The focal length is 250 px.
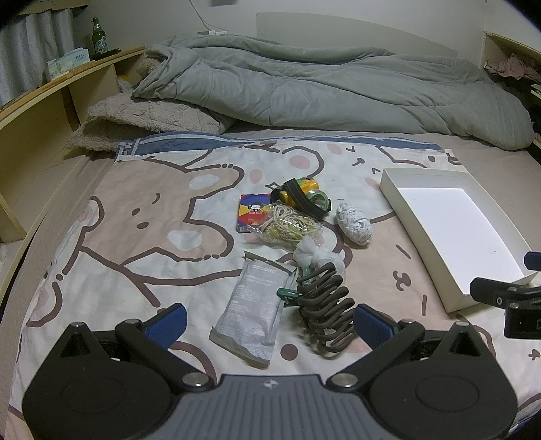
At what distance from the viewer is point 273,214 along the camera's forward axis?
15.60 inches

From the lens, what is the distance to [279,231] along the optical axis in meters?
0.382

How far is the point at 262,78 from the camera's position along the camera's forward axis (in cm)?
67.4

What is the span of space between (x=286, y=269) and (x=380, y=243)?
17.1cm

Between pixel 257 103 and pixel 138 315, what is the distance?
634mm

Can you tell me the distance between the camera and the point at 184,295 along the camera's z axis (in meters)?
0.334

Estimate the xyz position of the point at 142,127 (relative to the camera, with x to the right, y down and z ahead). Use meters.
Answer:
(-0.349, -0.328, 0.568)

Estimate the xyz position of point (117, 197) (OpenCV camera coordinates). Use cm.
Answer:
(-32.9, -10.7, 46.4)

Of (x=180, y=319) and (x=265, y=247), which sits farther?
(x=265, y=247)

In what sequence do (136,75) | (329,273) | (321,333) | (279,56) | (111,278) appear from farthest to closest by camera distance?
(136,75)
(279,56)
(111,278)
(329,273)
(321,333)

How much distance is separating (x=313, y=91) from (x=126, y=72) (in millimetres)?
948

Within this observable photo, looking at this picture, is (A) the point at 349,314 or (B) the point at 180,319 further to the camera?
(A) the point at 349,314

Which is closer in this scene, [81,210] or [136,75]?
[81,210]

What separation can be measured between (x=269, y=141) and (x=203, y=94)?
25.3 cm

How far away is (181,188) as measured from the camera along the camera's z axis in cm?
50.4

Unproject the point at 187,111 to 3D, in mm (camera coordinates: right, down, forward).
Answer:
(-232, -381, 606)

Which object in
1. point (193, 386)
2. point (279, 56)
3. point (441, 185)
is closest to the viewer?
point (193, 386)

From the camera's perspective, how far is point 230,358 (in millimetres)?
271

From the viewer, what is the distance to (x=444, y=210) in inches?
17.58

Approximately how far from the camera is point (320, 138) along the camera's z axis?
0.615m

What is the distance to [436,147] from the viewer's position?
2.098ft

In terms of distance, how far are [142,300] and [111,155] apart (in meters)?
0.551

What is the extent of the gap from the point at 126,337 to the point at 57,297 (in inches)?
13.81
